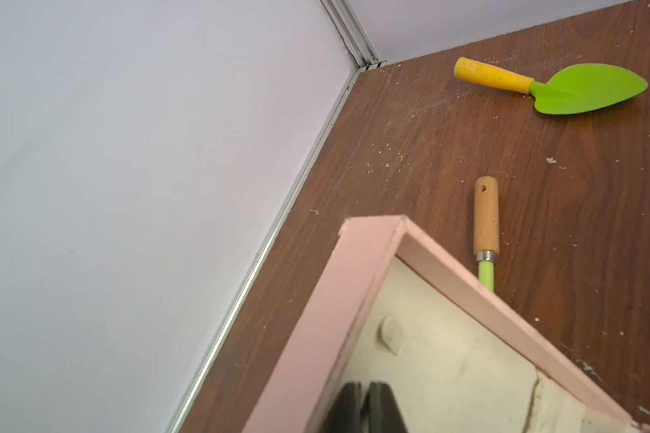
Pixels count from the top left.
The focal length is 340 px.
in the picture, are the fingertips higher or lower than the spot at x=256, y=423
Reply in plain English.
The fingertips are higher in the picture.
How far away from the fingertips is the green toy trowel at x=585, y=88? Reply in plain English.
The green toy trowel sits 39.1 cm from the gripper's fingertips.
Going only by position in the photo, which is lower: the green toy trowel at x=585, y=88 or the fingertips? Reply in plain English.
In the photo, the fingertips appear lower than the green toy trowel at x=585, y=88.
